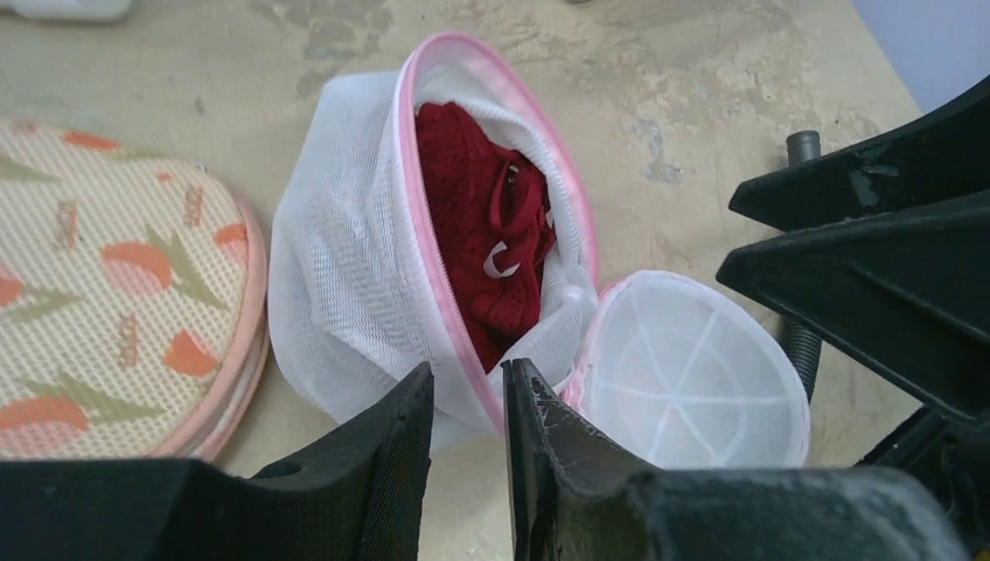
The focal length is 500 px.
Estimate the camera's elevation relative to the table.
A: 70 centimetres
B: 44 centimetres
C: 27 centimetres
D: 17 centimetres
C: 27 centimetres
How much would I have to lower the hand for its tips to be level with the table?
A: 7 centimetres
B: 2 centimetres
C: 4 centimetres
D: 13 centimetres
D: 13 centimetres
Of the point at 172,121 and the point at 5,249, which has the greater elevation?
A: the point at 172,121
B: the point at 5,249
B: the point at 5,249
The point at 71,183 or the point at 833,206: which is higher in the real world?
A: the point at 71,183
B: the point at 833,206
B: the point at 833,206
